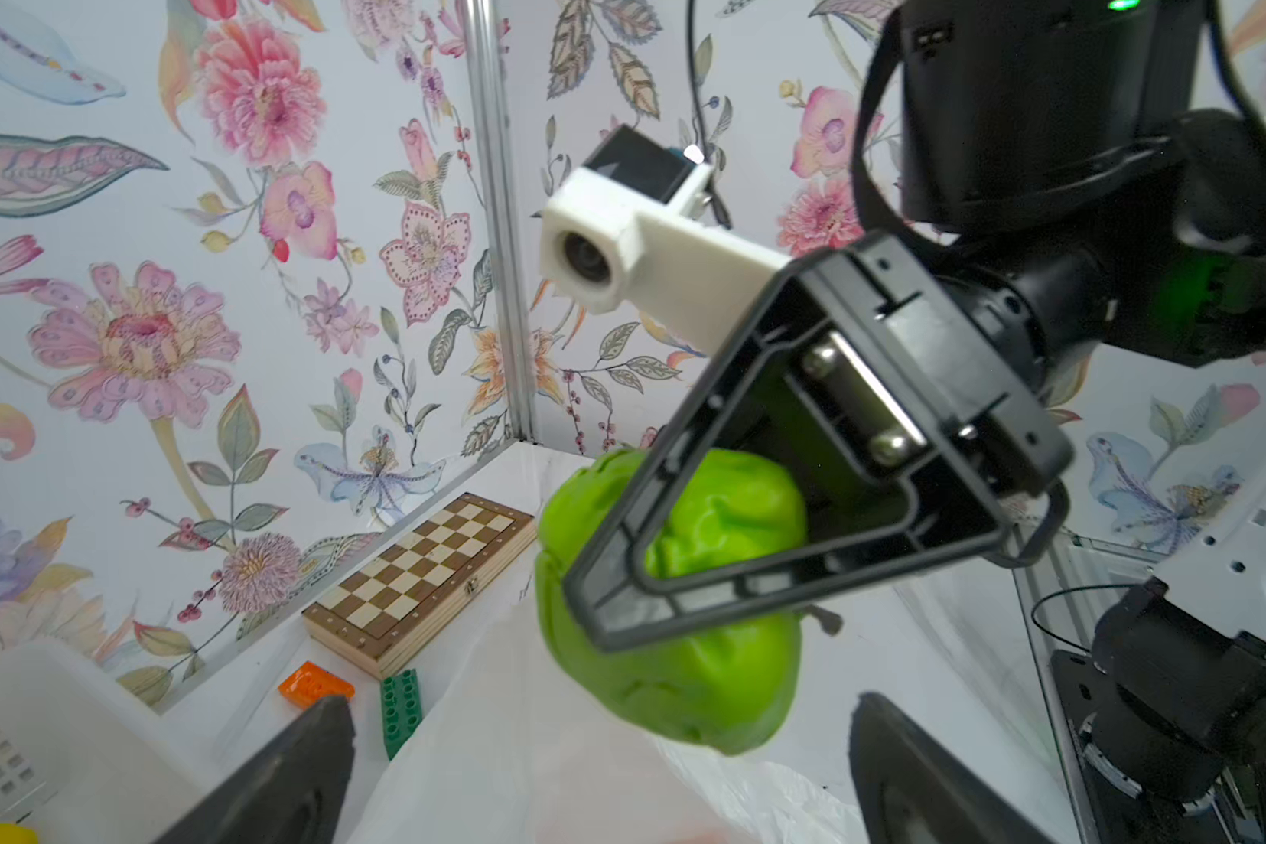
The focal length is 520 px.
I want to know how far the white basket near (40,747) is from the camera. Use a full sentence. The estimated depth of the white basket near (40,747) from the camera is 40.6 cm.
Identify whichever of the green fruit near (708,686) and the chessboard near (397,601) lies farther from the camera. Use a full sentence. Measured from the camera, the farther of the green fruit near (708,686) and the chessboard near (397,601) is the chessboard.
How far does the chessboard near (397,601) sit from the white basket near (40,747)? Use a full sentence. The direct distance between the white basket near (40,747) and the chessboard near (397,601) works out to 27.4 cm.
